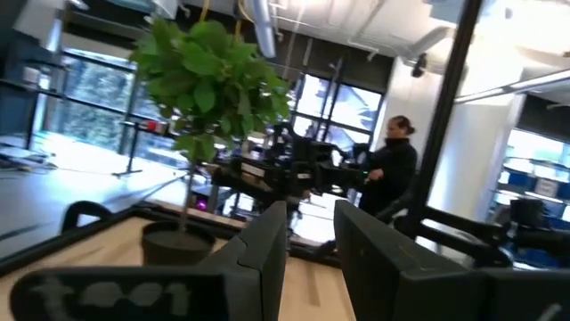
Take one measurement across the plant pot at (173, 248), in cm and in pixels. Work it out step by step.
True span ≈ 11.9 cm
Opposite edges: (141, 243), (214, 243)
Span in the image = 214 − 141 = 73 px
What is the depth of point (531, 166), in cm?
393.2
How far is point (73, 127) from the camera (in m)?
4.474
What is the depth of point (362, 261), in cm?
7.8
